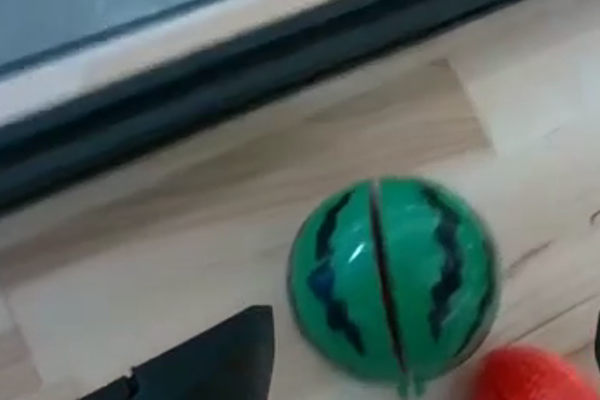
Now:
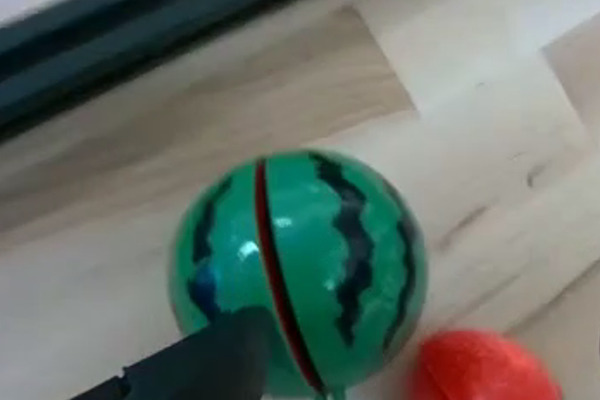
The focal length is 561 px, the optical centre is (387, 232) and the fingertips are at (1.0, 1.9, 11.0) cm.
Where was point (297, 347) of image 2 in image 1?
[394, 334]
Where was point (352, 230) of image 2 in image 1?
[448, 242]
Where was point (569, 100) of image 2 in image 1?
out of view
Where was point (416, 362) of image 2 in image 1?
[480, 371]
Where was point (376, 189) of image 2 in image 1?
[464, 212]
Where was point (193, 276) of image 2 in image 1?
[314, 270]
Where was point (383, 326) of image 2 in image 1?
[462, 329]
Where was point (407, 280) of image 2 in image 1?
[487, 290]
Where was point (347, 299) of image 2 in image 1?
[440, 298]
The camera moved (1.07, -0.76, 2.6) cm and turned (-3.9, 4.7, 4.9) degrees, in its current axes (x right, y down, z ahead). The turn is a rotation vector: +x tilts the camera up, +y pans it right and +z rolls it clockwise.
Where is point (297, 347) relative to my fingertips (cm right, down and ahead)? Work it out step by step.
Same point in image 1: (394, 334)
Lens distortion: small
Without the rotation = (394, 334) rotated by (3.9, -4.7, -4.9) degrees = (355, 296)
Shift in x = 355 - 297 = 58 px
Pixels from centre = 355 - 387 = -32 px
Depth = (focal length * move right - pixels from centre * move ahead) / shift = (561 * 1.07 - (-32) * 2.6) / 58 = (600.27 - (-83.2)) / 58 = 683.47 / 58 = 11.8 cm
Right of the camera = (x - centre x) * depth / focal length = (297 - 387) * 11.8 / 561 = -1.9 cm
Down from the camera = (y - centre y) * depth / focal length = (347 - 232) * 11.8 / 561 = 2.4 cm
From the fingertips = (right, down, depth) - fingertips = (-1.9, 2.4, 11.8) - (1.0, 1.9, 11.0) = (-2.9, 0.5, 0.8) cm
Would closing now pinch that exact spot? maybe
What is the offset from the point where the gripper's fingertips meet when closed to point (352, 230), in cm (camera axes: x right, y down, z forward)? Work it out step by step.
Same point in image 1: (448, 242)
Lens distortion: small
Without the rotation = (448, 242) rotated by (3.9, -4.7, -4.9) degrees = (401, 201)
Shift in x = 401 - 352 = 49 px
Pixels from centre = 401 - 387 = 14 px
Depth = (focal length * move right - pixels from centre * move ahead) / shift = (561 * 1.07 - 14 * 2.6) / 49 = (600.27 - 36.4) / 49 = 563.87 / 49 = 11.5 cm
Right of the camera = (x - centre x) * depth / focal length = (352 - 387) * 11.5 / 561 = -0.7 cm
Down from the camera = (y - centre y) * depth / focal length = (230 - 232) * 11.5 / 561 = 0.0 cm
From the fingertips = (right, down, depth) - fingertips = (-0.7, 0.0, 11.5) - (1.0, 1.9, 11.0) = (-1.7, -1.9, 0.5) cm
Would closing now pinch that exact spot? maybe
